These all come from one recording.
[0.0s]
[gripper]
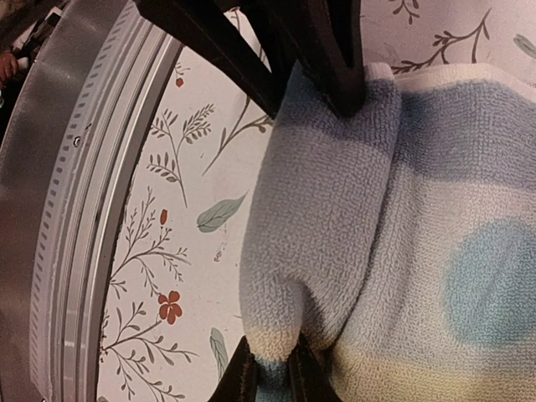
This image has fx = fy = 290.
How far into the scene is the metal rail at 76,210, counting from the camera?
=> 193mm.
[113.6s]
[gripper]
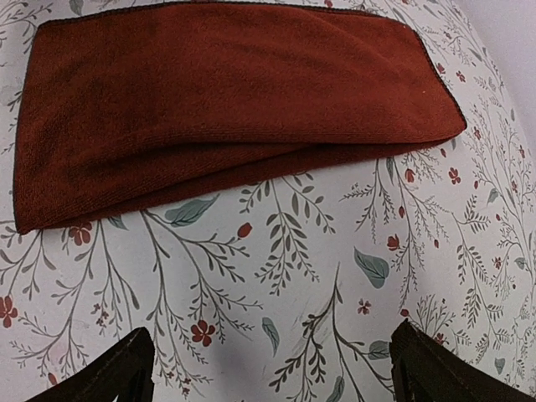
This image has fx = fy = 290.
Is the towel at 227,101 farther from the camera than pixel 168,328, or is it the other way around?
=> The towel at 227,101.
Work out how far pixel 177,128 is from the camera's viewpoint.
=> 133mm.
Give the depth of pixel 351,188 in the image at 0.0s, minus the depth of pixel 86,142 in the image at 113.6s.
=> -52mm.
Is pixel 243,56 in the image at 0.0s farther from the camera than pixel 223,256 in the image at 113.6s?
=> Nope.
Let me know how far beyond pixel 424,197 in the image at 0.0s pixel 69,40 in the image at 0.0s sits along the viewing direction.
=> 233mm.
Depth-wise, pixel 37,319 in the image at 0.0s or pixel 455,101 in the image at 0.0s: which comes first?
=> Pixel 455,101 in the image at 0.0s.
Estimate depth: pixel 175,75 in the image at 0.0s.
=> 172mm.
